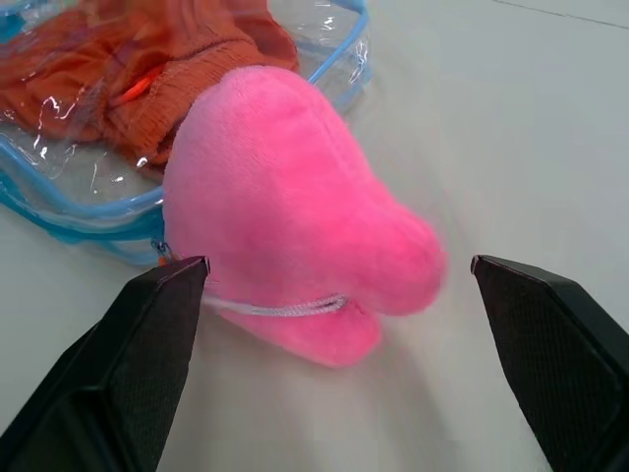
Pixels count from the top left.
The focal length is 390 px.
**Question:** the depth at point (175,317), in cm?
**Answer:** 8

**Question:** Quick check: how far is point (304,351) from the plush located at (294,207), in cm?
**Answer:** 5

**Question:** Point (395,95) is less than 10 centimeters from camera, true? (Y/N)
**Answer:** N

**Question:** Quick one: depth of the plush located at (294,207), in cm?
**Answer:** 10

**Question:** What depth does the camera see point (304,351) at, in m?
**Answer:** 0.13

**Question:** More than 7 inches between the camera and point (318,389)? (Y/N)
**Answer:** N

